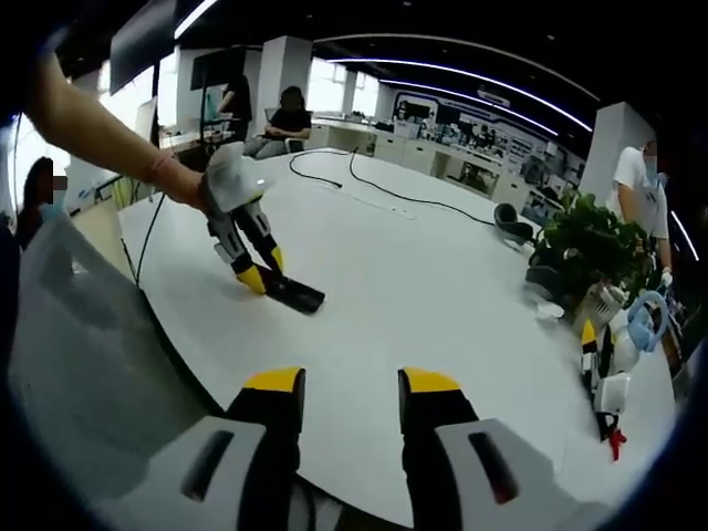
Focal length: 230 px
Query: Determine whether the spot at column 470, row 287 or the spot at column 488, row 392 is closer to the camera.
Result: The spot at column 488, row 392, I think.
Query: Please tell me the depth of the spot at column 474, row 185 as seen from the camera.
Result: I'd say 403.6 centimeters.
Query: Is the spot at column 444, row 156 at a shallower depth than the table at column 443, row 288? (Y/N)
Result: N
Query: Can you tell how far the spot at column 340, row 103 is from the camera?
Result: Approximately 517.5 centimeters.
Query: Are the camera and the spot at column 215, row 336 separated by more than 53 centimeters? (Y/N)
Result: N
